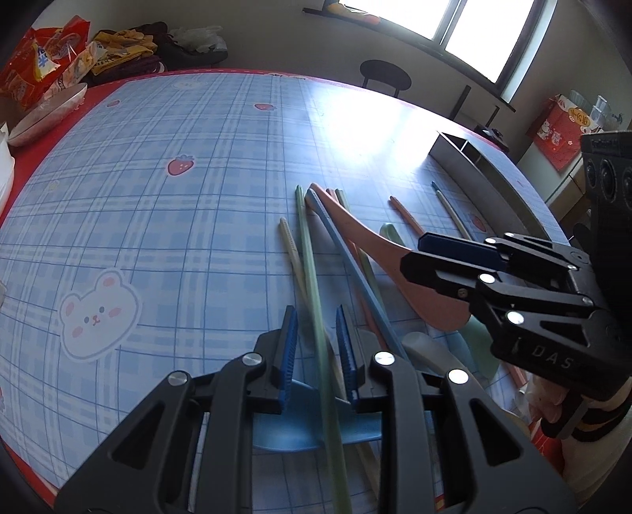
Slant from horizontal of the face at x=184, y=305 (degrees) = 0
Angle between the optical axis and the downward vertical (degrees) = 37
